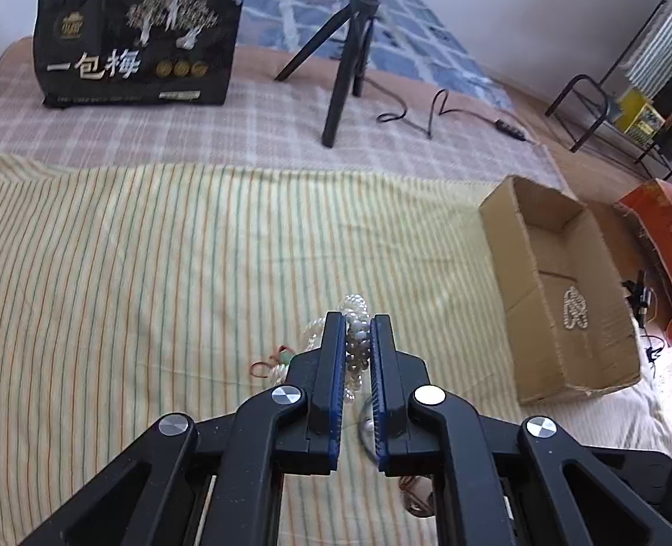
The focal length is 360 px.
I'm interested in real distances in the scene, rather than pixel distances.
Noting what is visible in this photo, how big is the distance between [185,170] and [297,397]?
290mm

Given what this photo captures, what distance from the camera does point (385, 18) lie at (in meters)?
0.787

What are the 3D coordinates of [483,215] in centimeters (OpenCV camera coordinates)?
(17.9, -6.8, 41.3)

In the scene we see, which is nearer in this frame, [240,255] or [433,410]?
[433,410]

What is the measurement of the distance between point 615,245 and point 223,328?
1.621m

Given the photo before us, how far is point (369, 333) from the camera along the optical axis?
121mm

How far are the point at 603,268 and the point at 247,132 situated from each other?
1.551ft

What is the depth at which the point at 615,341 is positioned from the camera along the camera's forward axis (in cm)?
34.5

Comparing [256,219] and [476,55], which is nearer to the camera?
[256,219]

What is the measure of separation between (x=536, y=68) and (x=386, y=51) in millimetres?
1643

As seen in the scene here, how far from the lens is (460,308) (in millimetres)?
336

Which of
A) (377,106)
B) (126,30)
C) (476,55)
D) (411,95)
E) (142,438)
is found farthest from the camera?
(476,55)

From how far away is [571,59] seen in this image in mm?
1579

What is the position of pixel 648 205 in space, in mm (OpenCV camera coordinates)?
(1490, -276, 1240)

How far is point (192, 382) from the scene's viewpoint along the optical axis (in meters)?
0.228

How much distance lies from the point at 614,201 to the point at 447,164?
5.561ft

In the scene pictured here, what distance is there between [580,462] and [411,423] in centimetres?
4.0

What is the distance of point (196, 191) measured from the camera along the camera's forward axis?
0.303m

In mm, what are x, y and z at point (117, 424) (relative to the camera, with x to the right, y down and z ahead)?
(-144, 104, 194)

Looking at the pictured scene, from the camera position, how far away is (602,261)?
0.388 metres

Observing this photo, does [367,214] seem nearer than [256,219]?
No

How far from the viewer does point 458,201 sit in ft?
1.376

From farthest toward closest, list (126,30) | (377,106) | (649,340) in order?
(649,340), (377,106), (126,30)
